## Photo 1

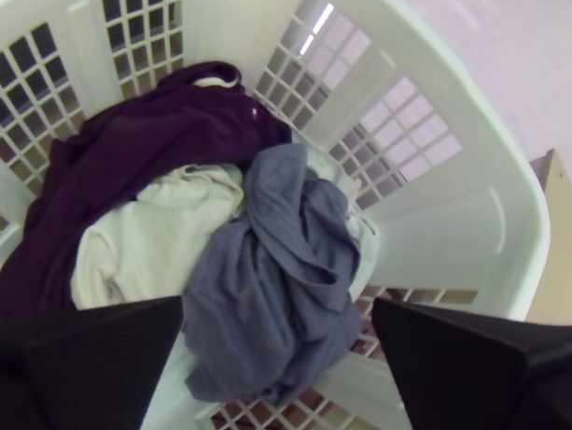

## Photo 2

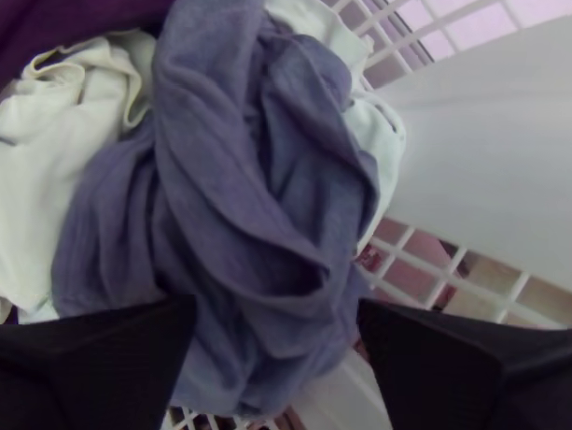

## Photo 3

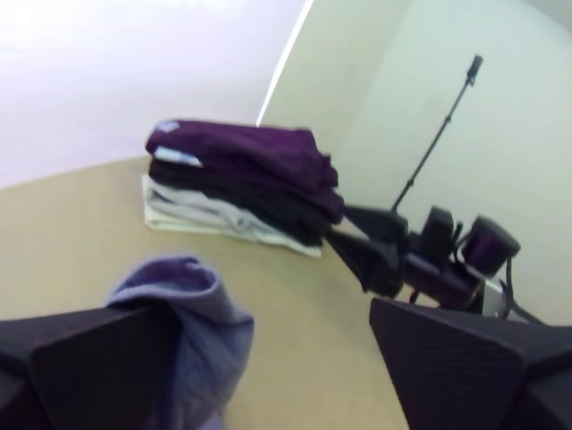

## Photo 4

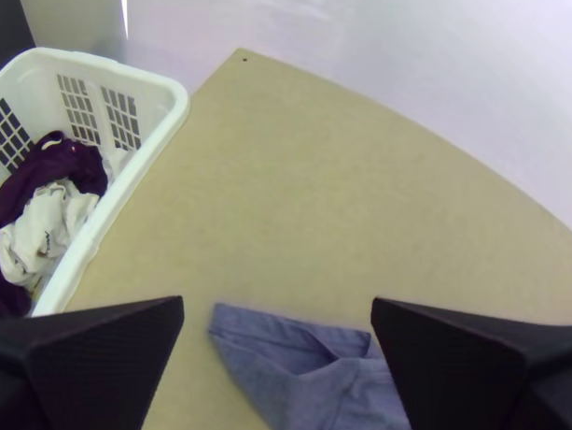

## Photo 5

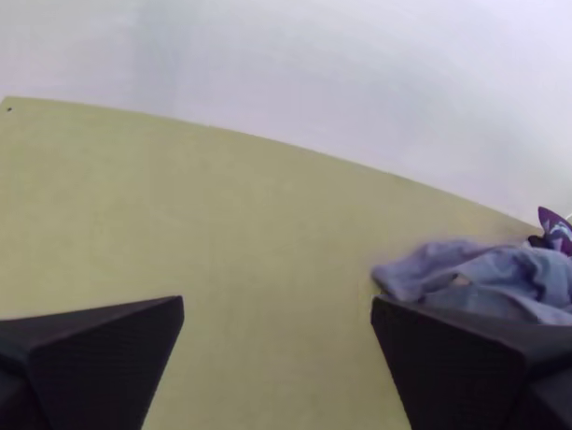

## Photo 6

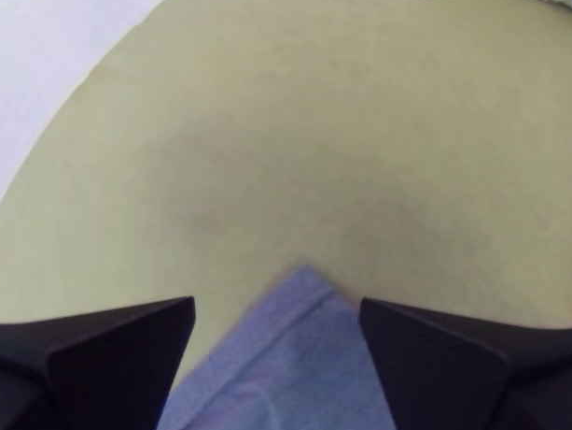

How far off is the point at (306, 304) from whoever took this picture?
16.1 cm

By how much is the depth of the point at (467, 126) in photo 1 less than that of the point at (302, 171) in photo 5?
17.8 cm

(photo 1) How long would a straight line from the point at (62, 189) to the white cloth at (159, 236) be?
10.0 cm

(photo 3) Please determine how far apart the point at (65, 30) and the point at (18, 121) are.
19.7 cm

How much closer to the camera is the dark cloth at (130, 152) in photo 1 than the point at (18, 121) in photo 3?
19.1 cm

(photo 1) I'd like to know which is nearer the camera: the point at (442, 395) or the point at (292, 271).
the point at (442, 395)

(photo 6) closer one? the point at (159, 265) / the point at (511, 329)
the point at (511, 329)

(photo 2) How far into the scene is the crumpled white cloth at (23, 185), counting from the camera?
10.7 cm

